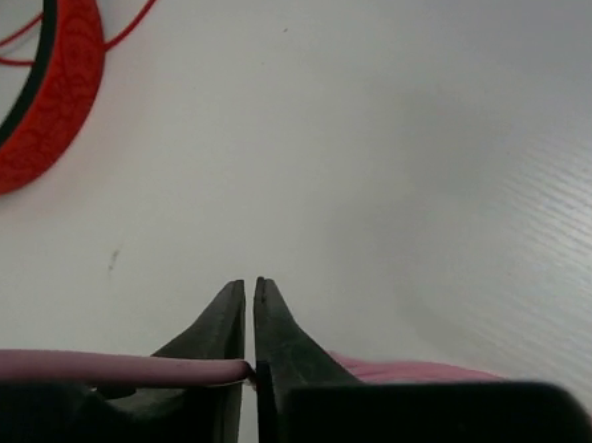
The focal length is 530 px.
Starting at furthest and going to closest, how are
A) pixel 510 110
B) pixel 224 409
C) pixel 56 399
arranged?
pixel 510 110
pixel 224 409
pixel 56 399

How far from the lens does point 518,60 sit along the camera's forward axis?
0.20 meters

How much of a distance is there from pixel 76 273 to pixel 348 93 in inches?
6.18

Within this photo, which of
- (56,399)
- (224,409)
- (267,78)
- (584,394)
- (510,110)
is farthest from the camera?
(267,78)

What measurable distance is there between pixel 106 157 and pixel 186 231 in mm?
64

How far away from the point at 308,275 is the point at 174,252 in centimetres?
6.5

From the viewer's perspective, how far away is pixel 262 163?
0.23 m

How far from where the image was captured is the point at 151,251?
24.3cm

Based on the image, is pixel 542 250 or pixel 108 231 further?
pixel 108 231

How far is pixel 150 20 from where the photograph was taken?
10.60 inches

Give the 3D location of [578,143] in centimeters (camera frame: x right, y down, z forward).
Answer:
(10.0, -2.8, 19.1)

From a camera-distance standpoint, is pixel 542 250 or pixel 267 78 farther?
pixel 267 78

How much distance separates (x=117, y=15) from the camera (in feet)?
0.91

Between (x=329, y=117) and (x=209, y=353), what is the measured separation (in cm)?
15.2

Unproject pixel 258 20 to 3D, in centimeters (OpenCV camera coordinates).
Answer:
(-1.8, -9.5, 24.7)

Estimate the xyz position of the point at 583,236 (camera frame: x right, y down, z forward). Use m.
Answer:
(0.099, 0.005, 0.185)

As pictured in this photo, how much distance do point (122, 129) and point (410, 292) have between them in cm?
16.2

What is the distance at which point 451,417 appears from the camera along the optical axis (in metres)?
0.03

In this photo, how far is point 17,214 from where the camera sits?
0.28m

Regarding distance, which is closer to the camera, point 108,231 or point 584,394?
point 584,394

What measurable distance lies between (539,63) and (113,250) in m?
0.20

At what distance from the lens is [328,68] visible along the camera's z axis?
0.23 meters

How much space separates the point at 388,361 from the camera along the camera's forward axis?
198mm
